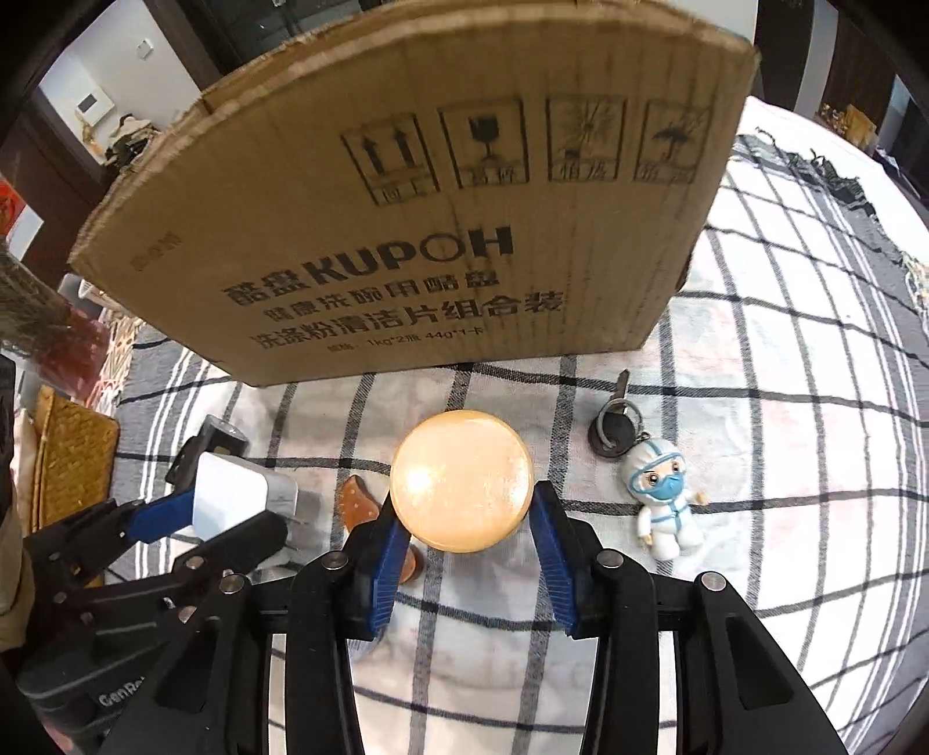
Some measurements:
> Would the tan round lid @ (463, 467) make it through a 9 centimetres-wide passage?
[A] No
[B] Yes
[B]
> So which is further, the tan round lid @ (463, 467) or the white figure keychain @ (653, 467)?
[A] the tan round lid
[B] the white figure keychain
[B]
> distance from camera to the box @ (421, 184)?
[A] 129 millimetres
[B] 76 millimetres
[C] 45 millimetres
[B]
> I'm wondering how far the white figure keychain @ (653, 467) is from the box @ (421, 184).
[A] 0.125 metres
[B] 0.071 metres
[A]
